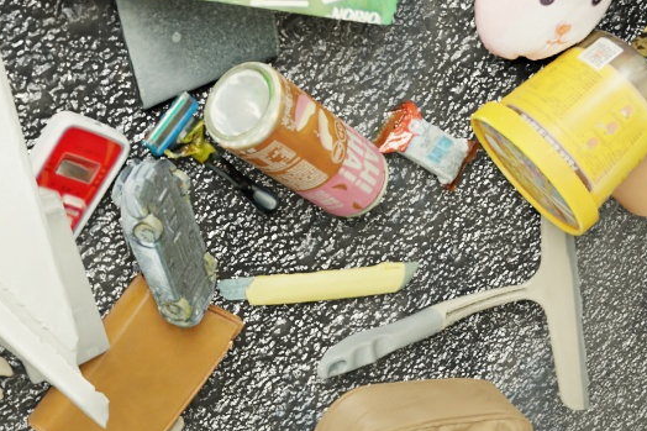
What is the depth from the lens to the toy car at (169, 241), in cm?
73.4
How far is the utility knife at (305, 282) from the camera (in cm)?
85.7
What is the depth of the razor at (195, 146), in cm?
74.5
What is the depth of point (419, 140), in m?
0.825
